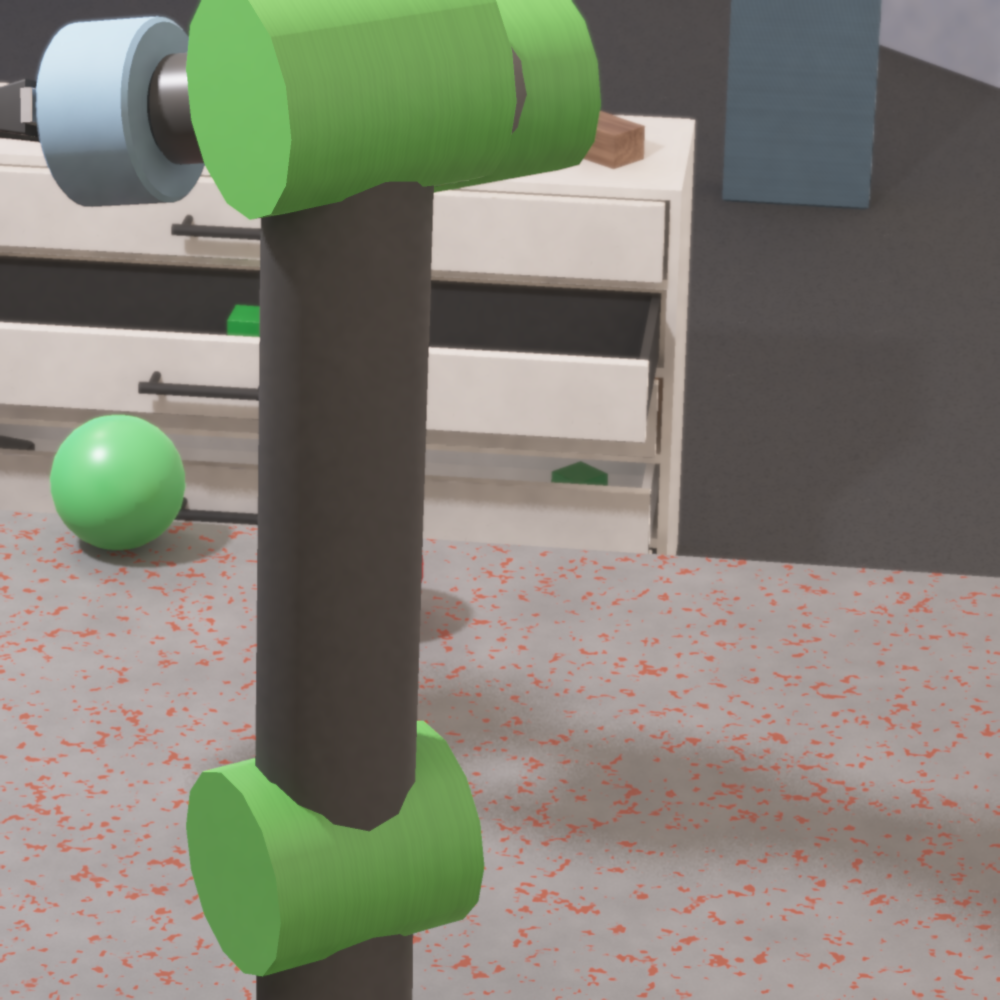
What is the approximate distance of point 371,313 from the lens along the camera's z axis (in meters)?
1.379

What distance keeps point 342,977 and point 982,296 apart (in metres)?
2.955

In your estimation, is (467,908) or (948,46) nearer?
(467,908)

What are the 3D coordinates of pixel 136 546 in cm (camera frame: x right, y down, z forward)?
(-20.0, 2.6, 208.2)

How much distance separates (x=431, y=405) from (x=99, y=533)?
125.8 centimetres

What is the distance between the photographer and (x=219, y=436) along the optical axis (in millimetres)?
3535

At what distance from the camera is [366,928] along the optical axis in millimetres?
1490

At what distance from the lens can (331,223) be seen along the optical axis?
1362 mm

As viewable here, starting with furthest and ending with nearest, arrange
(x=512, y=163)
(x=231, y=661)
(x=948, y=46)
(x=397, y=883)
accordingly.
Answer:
1. (x=948, y=46)
2. (x=231, y=661)
3. (x=512, y=163)
4. (x=397, y=883)

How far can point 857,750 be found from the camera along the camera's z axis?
1899 mm

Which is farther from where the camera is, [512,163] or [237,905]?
[512,163]

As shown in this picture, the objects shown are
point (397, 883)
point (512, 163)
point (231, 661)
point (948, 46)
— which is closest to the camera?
point (397, 883)

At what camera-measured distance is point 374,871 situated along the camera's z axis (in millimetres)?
1479

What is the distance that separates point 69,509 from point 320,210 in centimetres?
73.0

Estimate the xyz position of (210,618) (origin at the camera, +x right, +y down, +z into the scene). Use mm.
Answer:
(-154, 63, 2020)

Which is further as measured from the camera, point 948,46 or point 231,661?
point 948,46

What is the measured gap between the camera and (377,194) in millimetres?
1358

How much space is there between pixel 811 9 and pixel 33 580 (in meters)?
2.614

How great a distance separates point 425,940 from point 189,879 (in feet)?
0.401

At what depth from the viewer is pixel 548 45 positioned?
1614 millimetres

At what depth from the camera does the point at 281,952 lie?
147.3cm

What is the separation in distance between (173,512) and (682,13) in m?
3.349

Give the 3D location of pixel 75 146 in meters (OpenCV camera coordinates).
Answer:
(-0.187, -0.156, 1.672)
